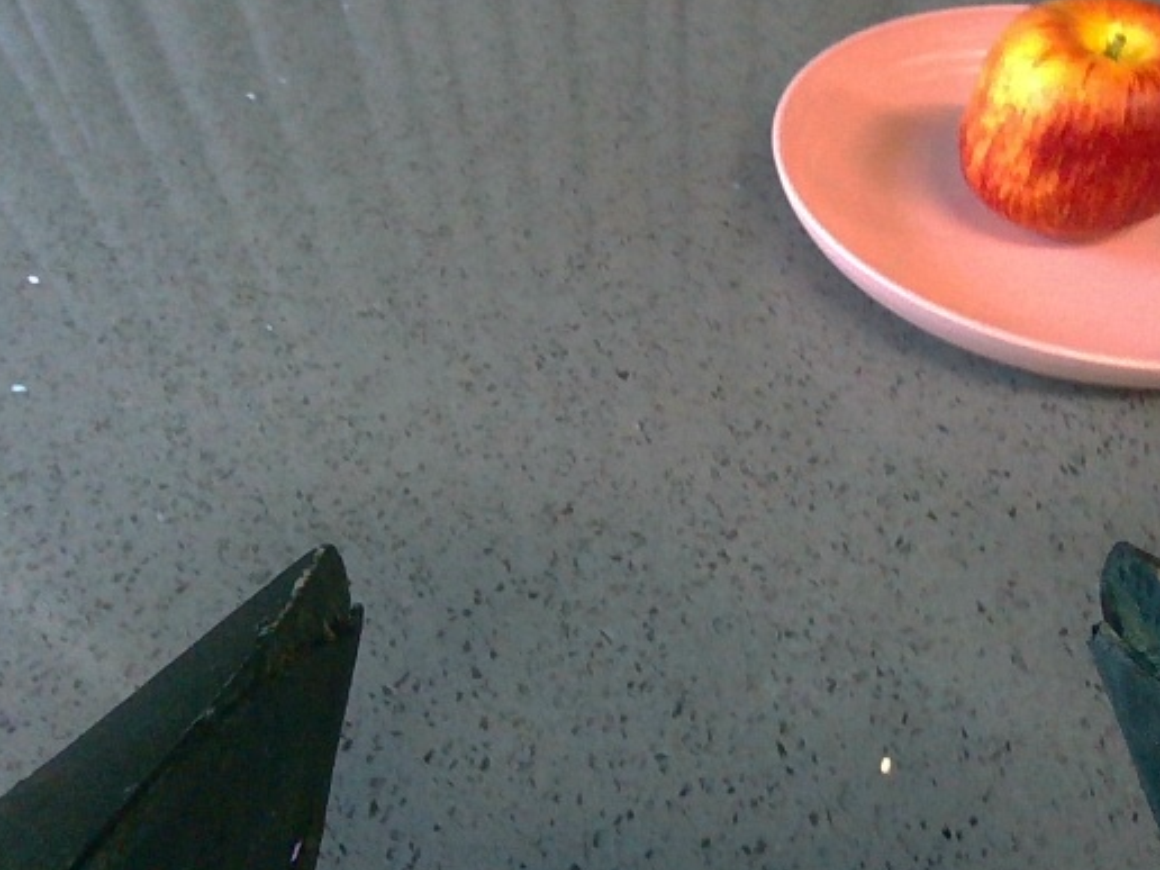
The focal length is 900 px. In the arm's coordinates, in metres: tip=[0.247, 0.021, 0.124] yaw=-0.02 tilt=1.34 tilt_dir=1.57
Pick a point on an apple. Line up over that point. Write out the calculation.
Apple: at (1093, 111)
Going straight down, the gripper lands at: (689, 867)
Gap right in the image: about 0.117 m
Gap up in the image: about 0.168 m
Image right, in the arm's axes = (cos(yaw), sin(yaw)) = (cos(-0.02), sin(-0.02)) = (1.000, -0.020)
Image up, in the arm's axes = (-sin(yaw), cos(yaw)) = (0.020, 1.000)
Move = gap right * image right + gap up * image up = 0.117 * (1.000, -0.020) + 0.168 * (0.020, 1.000) = (0.120, 0.166) m
Goal = tip + move = (0.247, 0.021) + (0.120, 0.166) = (0.367, 0.187) m
Length of the move = sqrt(0.120^2 + 0.166^2) = 0.205 m
Lined up before moving (within 0.02 m)? 0.205 >= 0.02, so no
